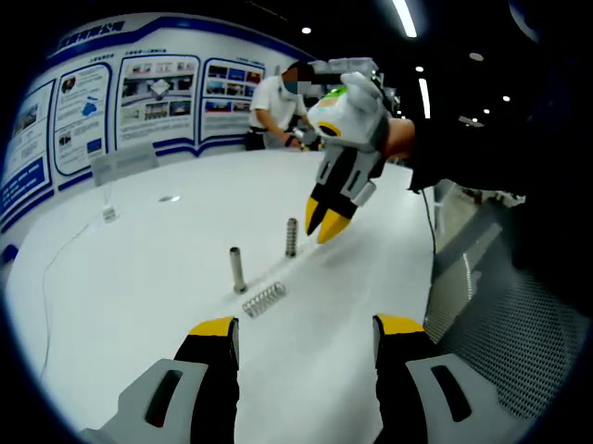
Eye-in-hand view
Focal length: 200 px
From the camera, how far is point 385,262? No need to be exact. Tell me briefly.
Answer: Maybe 0.30 metres.
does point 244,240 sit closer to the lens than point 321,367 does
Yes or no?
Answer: no
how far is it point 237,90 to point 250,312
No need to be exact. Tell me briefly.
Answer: Just about 2.81 metres.
